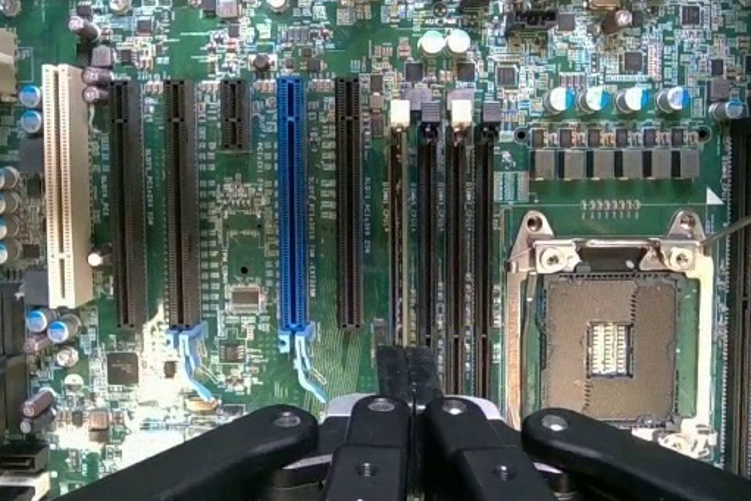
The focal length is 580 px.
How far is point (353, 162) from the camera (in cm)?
20.8
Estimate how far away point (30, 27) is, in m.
0.211
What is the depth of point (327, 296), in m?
0.215
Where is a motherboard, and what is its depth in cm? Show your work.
Pixel: (288, 171)
Opposite edges: (10, 214), (729, 180)
Size in the image = √((729 - 10)² + (214 - 180)²) = 720 px
Physical size ≈ 26.5 cm
Distance = focal length × physical size / size in the image = 580 × 26.5 / 720 = 21.3 cm
